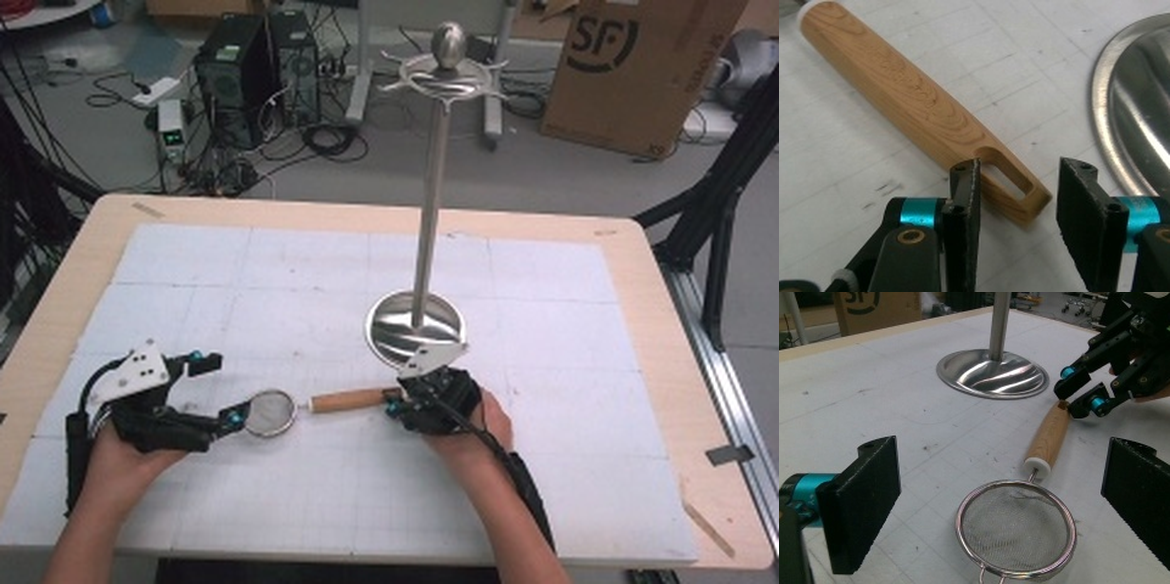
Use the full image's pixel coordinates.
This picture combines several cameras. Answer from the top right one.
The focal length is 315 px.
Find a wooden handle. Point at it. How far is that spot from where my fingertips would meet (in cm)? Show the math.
Where the fingertips would meet: at (1012, 197), depth ≈ 11.2 cm
Wooden handle: at (912, 93), depth ≈ 11.4 cm
Forward = object depth - fingertip depth = 11.4 - 11.2 = 0.2 cm
Right of the fingertips ≈ -3.6 cm
Down from the fingertips ≈ -3.8 cm
Straight-line distance = √(forward² + right² + down²) = √(0.2² + (-3.6)² + (-3.8)²) = 5.2 cm
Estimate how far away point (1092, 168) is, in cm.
8.5
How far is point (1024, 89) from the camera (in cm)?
14.0
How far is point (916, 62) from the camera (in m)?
0.143
